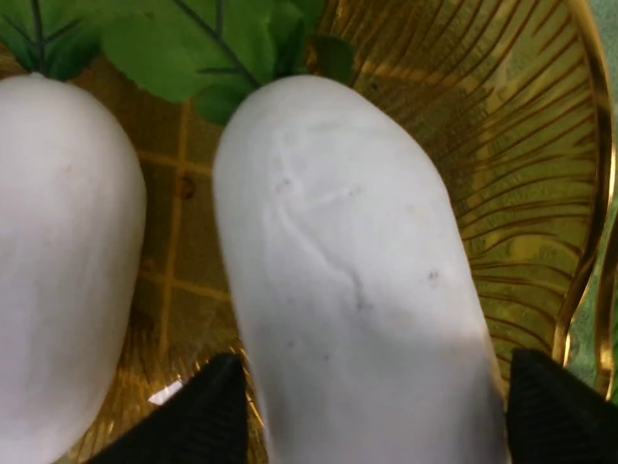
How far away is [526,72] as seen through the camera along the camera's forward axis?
138 millimetres

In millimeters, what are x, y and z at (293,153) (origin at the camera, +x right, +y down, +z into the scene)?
(-3, -14, 103)

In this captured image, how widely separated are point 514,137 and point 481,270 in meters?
0.035

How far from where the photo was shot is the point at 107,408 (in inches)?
8.40

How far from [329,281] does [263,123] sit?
1.29 inches

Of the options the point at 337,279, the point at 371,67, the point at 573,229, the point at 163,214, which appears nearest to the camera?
the point at 337,279

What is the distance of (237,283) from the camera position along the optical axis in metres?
0.107

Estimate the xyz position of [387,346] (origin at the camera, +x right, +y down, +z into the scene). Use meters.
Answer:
(0.013, 0.019, 0.094)

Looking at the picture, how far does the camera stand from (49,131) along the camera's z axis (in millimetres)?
148

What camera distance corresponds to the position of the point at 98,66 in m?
0.195

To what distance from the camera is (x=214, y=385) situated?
0.329 feet

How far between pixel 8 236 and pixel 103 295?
2.7 centimetres

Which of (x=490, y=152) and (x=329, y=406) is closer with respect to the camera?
(x=329, y=406)

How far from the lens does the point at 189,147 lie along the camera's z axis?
0.613ft

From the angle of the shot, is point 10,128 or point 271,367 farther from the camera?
point 10,128

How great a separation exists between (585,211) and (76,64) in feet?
0.435

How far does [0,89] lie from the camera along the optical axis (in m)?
0.152

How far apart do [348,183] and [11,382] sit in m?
0.118

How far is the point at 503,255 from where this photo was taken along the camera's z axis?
0.490 feet

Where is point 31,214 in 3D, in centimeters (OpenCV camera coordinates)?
(-6.8, -0.4, 15.0)

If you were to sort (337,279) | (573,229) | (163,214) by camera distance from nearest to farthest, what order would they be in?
(337,279) → (573,229) → (163,214)
